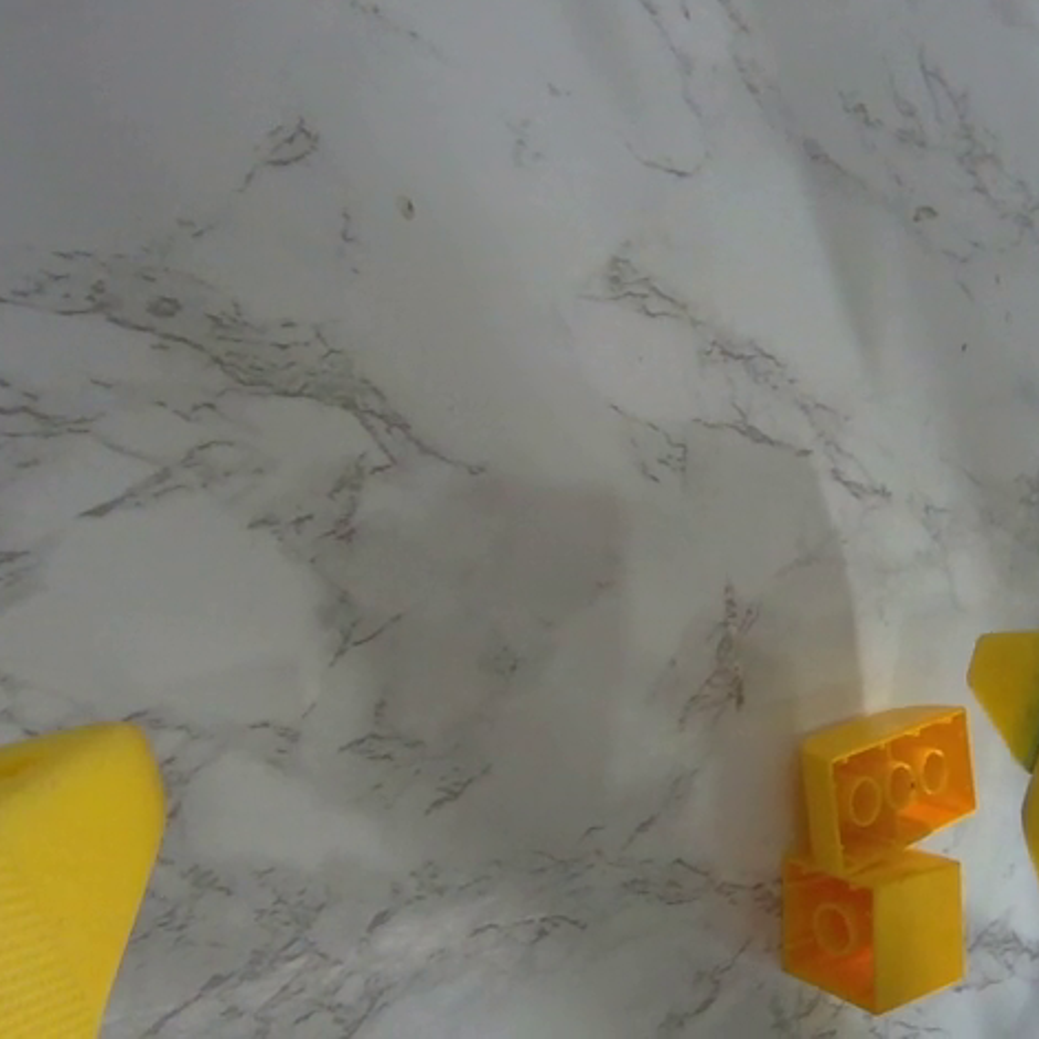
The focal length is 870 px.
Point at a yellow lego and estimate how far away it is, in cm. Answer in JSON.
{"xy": [874, 938], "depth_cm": 21.5}
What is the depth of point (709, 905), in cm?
22.4
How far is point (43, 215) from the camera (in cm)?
15.1
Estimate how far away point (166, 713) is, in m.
0.156
